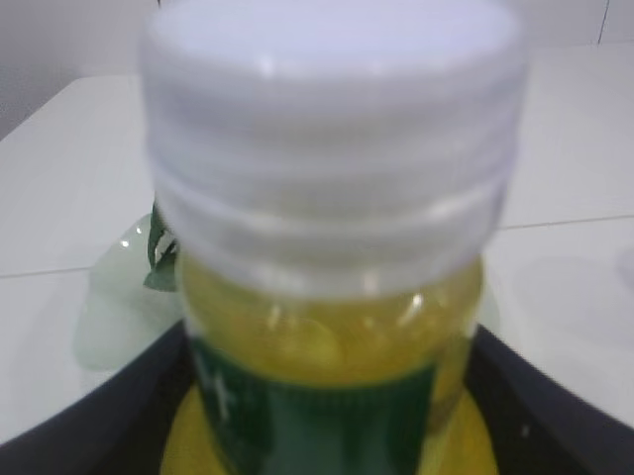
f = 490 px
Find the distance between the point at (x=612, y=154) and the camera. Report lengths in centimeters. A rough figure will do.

around 49 cm

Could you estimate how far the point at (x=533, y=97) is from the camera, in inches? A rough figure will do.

around 26 in

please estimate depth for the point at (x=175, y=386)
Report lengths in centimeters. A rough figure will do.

around 10 cm

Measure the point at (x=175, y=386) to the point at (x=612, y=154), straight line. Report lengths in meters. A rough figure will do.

around 0.52 m

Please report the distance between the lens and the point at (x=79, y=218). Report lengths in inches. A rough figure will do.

around 17 in

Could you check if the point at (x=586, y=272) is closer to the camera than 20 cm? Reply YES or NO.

NO

